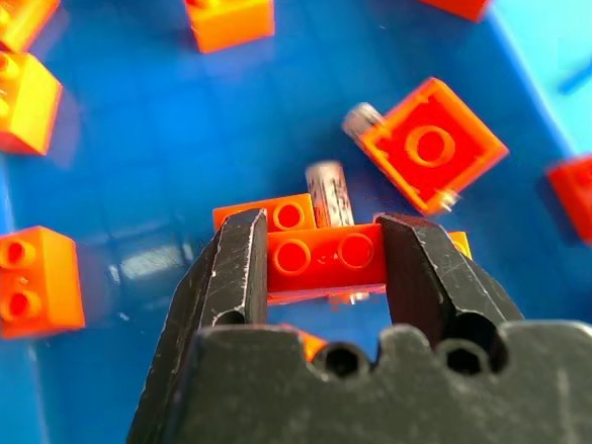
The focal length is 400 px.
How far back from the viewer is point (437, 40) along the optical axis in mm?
179

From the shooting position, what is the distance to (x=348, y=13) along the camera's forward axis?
0.601 ft

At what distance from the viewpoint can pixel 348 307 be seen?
0.491 feet

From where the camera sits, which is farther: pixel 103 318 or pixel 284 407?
pixel 103 318

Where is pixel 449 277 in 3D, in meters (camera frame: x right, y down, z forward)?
(0.028, 0.010, 0.073)

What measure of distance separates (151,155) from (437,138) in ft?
0.373

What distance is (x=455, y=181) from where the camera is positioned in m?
0.136

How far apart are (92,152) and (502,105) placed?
174mm

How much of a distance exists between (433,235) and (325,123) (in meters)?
0.097

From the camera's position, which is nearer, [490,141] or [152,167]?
[490,141]

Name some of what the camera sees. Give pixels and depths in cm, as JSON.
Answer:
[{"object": "orange brick", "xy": [323, 256], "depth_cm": 10.4}]

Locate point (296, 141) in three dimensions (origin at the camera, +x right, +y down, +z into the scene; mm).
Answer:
(0, -34, 168)

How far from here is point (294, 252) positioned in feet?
0.350

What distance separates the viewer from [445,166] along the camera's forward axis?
0.140 meters

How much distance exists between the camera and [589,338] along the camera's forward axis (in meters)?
0.059

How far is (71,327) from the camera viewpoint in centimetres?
14.1

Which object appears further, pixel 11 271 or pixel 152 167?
pixel 152 167

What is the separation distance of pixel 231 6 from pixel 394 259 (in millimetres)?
128
